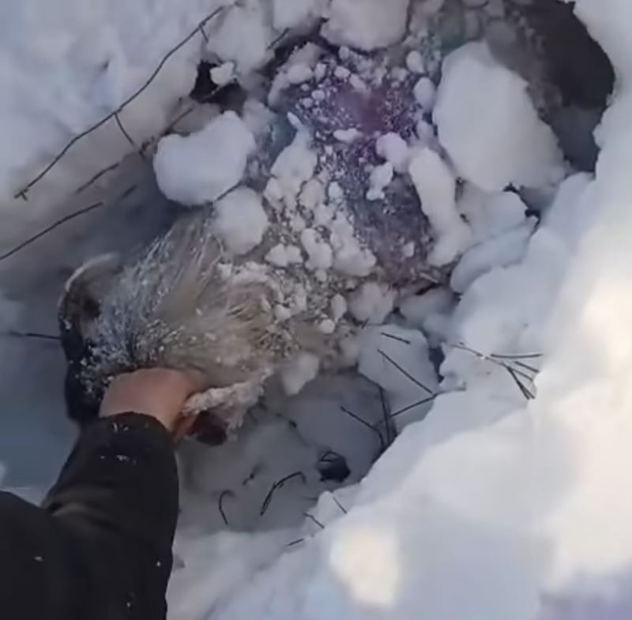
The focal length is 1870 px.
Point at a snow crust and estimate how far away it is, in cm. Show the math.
Pixel: (492, 123)
Opposite edges: (449, 55), (533, 186)
Span in the image = √((533 - 449)² + (186 - 55)²) = 156 px
Actual span ≈ 17.7 cm
Depth = focal length × actual span / span in the image = 1870 × 17.7 / 156 = 212.2 cm
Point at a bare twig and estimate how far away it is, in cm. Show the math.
Pixel: (122, 106)
Opposite edges: (16, 197), (224, 6)
Span in the image = √((224 - 16)² + (197 - 6)²) = 282 px
Actual span ≈ 31.8 cm
Depth = focal length × actual span / span in the image = 1870 × 31.8 / 282 = 210.9 cm
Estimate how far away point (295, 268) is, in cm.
213.9
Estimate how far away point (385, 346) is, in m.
2.197
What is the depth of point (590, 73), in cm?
218.6
